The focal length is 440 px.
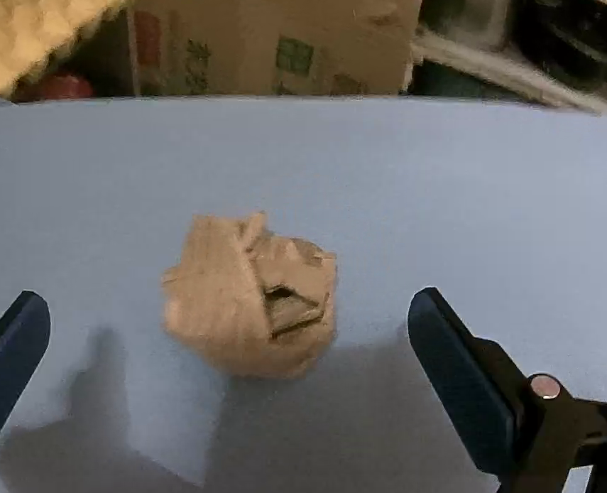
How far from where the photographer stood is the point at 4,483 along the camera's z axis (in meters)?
0.10

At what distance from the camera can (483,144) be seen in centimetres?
23.3

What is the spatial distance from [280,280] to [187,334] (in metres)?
0.03

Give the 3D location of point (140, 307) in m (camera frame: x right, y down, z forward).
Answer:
(-0.058, 0.023, 0.151)

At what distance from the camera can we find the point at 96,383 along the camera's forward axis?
0.13 meters

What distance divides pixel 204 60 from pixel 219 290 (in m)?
0.50

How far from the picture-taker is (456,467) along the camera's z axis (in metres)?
0.14

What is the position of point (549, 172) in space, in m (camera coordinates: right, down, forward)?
(0.149, -0.037, 0.230)

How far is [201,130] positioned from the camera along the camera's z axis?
8.01 inches

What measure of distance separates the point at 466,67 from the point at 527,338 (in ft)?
1.87

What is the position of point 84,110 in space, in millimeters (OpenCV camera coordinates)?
(-114, -69, 200)

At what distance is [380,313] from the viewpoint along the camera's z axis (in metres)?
0.17

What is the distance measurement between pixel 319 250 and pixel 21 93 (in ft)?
1.11

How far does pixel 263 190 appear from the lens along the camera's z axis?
0.19m

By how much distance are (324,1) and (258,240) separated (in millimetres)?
391

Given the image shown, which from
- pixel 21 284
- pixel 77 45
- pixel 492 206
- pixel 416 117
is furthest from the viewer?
pixel 77 45

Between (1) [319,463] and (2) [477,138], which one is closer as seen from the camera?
(1) [319,463]

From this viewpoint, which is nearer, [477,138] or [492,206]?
[492,206]

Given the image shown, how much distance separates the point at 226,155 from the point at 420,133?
0.348ft

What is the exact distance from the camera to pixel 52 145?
7.30 inches

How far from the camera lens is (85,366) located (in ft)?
0.44

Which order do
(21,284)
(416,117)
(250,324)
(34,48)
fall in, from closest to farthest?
1. (250,324)
2. (21,284)
3. (416,117)
4. (34,48)

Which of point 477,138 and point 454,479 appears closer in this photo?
point 454,479
